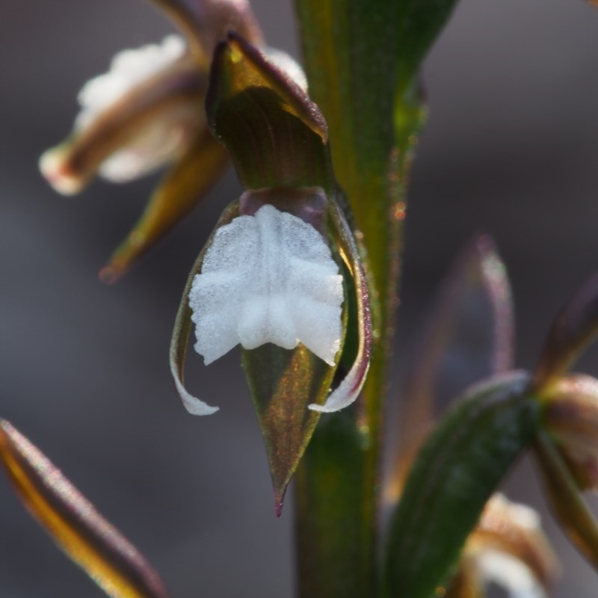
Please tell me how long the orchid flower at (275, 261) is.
0.5 inches

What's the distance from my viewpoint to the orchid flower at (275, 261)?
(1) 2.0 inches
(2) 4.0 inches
(1)

